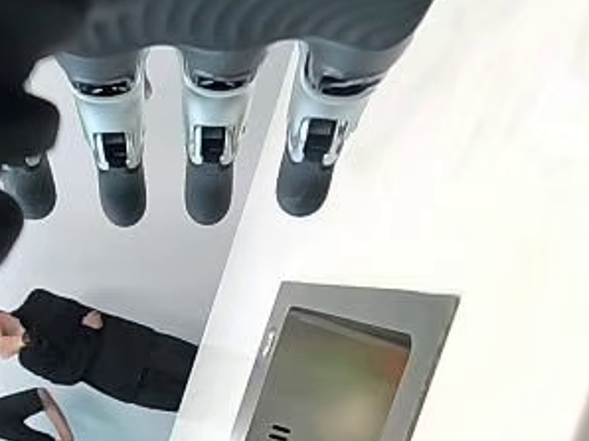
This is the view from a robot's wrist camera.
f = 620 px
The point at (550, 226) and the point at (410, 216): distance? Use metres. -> 0.140
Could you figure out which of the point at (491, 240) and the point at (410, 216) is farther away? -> point at (410, 216)
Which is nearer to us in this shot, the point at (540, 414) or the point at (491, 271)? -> point at (540, 414)
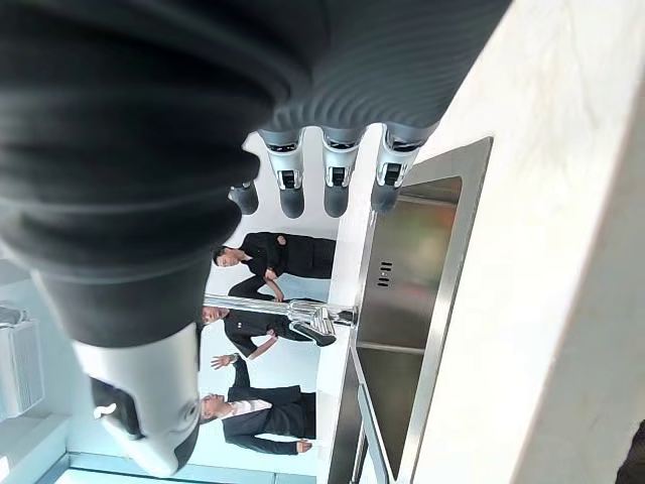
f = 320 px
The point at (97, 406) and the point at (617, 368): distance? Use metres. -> 0.225
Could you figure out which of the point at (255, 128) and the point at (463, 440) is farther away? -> point at (463, 440)
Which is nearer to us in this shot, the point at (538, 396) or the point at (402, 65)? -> point at (402, 65)
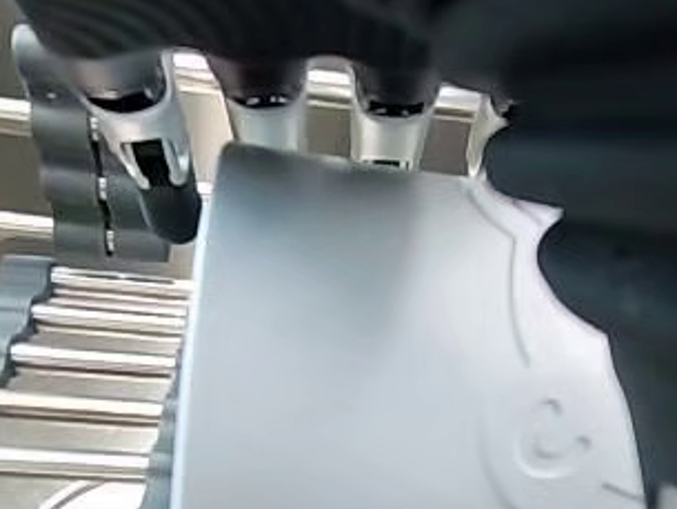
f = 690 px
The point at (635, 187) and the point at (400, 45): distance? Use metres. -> 0.049
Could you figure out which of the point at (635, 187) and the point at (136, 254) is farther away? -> point at (136, 254)
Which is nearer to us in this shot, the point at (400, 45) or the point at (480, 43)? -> point at (480, 43)
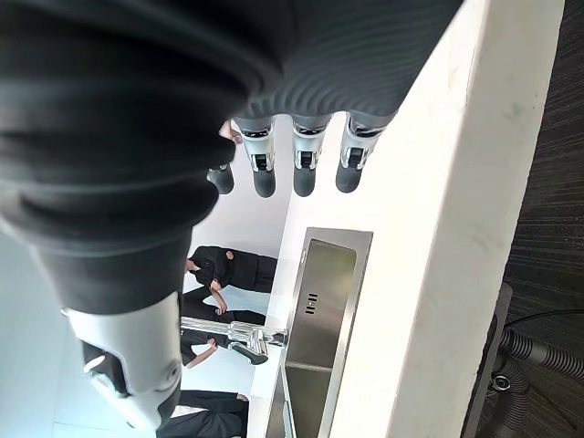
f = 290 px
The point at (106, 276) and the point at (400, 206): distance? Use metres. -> 0.257
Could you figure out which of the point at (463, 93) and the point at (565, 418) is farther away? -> point at (565, 418)
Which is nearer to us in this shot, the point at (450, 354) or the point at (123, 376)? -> point at (123, 376)
